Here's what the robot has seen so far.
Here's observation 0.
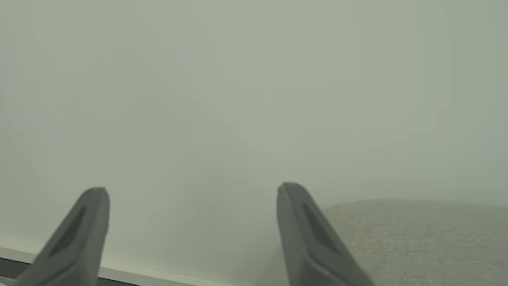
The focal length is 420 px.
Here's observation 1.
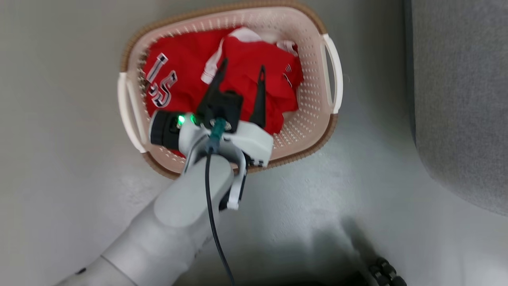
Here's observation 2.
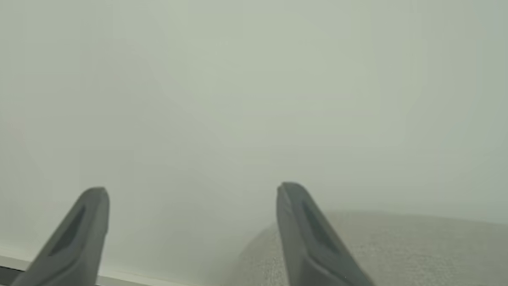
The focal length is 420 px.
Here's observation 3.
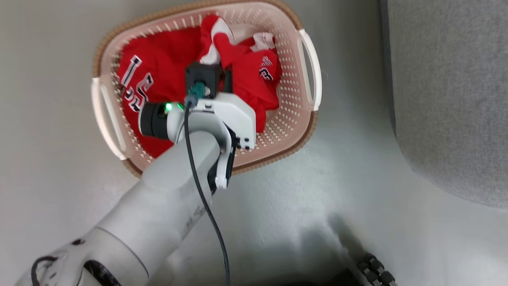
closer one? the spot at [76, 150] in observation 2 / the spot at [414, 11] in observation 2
The spot at [414, 11] in observation 2
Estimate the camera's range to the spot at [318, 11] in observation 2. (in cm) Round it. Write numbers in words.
Forty-three centimetres
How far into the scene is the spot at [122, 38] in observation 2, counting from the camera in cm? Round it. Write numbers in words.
Forty-six centimetres
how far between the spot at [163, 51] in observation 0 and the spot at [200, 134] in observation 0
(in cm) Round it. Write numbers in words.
Eleven centimetres
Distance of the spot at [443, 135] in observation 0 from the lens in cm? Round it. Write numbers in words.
Forty-seven centimetres
